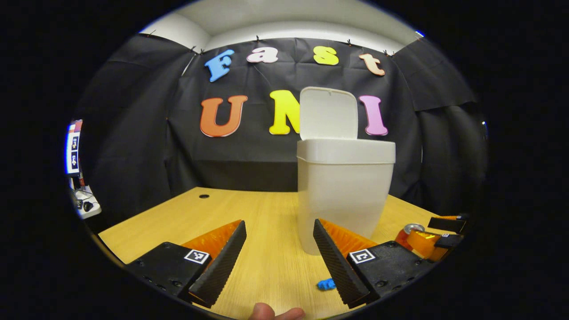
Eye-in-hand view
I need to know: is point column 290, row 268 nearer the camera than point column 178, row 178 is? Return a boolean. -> true
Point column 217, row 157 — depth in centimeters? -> about 76.8 centimetres
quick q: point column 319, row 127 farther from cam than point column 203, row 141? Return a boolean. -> false
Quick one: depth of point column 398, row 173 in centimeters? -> about 71.5 centimetres
